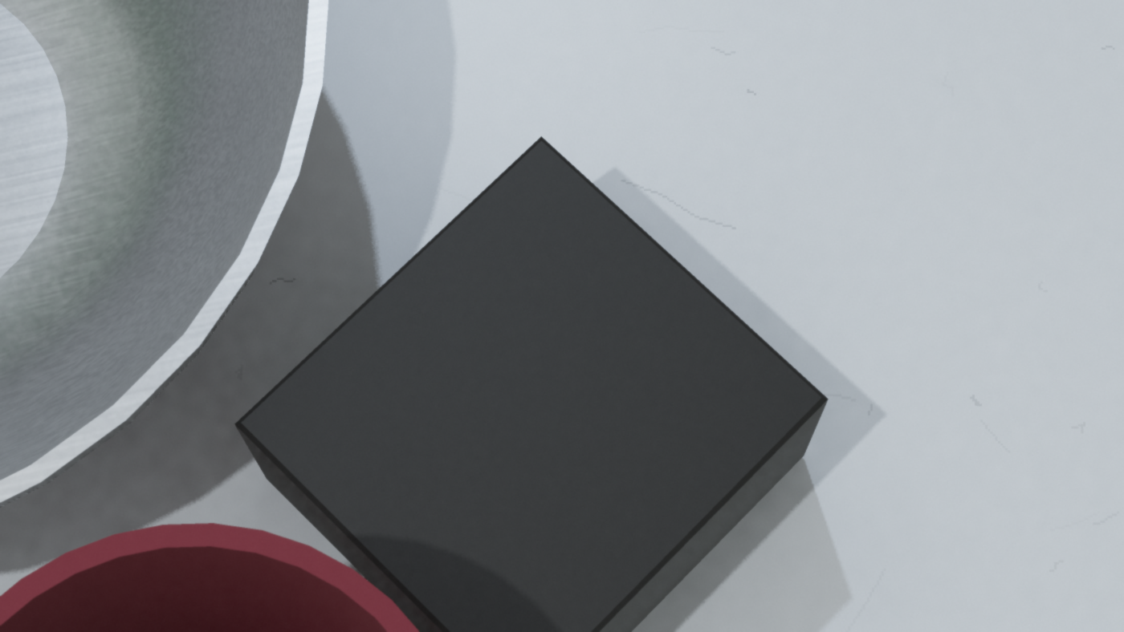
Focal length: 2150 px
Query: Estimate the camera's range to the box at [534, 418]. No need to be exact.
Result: The distance between the camera and the box at [534, 418] comes out to 330 mm.
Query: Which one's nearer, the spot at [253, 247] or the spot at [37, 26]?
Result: Of the two, the spot at [253, 247] and the spot at [37, 26], the one nearest the camera is the spot at [253, 247].
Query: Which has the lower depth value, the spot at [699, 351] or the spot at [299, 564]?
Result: Of the spot at [699, 351] and the spot at [299, 564], the lower depth value goes to the spot at [299, 564].
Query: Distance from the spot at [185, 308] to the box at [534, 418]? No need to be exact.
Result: The distance of the box at [534, 418] from the spot at [185, 308] is about 60 mm.
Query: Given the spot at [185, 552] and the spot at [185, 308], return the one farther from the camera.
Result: When the spot at [185, 552] and the spot at [185, 308] are compared by camera distance, the farther is the spot at [185, 308].
